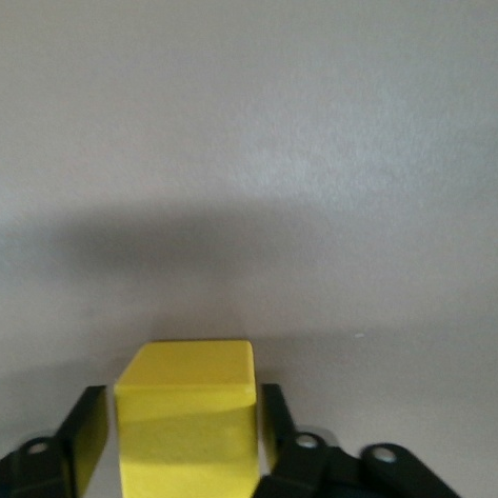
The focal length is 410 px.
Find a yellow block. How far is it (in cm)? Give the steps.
Location: (184, 394)
Opposite edges: (118, 426), (255, 421)
Span in the image = √((255 - 118)² + (426 - 421)²) = 137 px
True span ≈ 4.6 cm
Depth = focal length × true span / span in the image = 410 × 4.6 / 137 = 13.8 cm
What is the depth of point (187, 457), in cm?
13.7
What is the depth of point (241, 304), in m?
0.183
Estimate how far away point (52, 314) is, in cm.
19.1
